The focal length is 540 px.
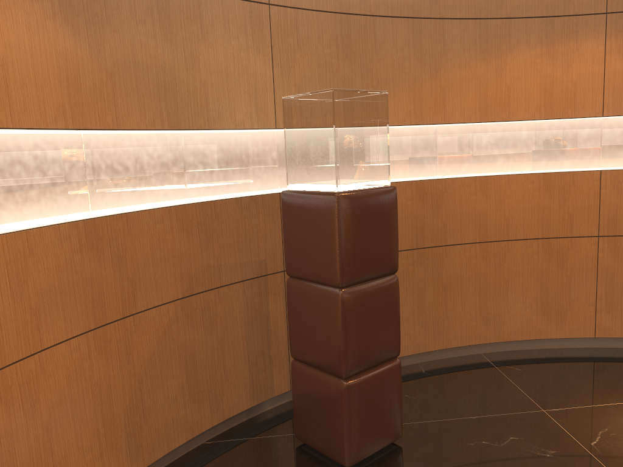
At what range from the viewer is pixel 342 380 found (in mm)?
2810

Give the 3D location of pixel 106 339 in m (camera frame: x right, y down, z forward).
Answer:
(-0.98, 0.51, 2.59)

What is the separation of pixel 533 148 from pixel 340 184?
7.14 feet

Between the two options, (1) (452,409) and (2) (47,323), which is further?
(1) (452,409)

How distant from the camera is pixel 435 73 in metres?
3.92

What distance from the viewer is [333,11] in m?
3.56

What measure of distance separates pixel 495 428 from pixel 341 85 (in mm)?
2391

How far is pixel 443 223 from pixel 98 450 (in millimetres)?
2777

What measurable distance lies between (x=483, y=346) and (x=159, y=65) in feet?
10.7

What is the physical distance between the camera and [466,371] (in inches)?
160

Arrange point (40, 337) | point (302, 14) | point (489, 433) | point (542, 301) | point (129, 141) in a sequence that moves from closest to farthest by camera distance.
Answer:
point (40, 337) → point (129, 141) → point (489, 433) → point (302, 14) → point (542, 301)

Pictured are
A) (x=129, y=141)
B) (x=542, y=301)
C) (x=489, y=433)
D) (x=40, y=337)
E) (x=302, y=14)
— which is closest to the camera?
(x=40, y=337)

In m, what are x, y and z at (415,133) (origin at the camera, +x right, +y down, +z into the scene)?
(0.76, -0.73, 3.95)

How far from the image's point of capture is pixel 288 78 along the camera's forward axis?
342 centimetres

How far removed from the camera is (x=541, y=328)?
4.36 meters

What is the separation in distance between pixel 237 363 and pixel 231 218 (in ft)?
2.97

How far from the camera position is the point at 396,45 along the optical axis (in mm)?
3798

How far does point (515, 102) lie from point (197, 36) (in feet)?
7.98

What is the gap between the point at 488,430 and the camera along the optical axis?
127 inches

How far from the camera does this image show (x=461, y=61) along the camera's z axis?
396 centimetres

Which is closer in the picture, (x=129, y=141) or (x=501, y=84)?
(x=129, y=141)

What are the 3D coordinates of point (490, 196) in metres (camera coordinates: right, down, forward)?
(1.38, -0.28, 4.16)

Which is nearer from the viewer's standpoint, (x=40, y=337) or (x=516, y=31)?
(x=40, y=337)
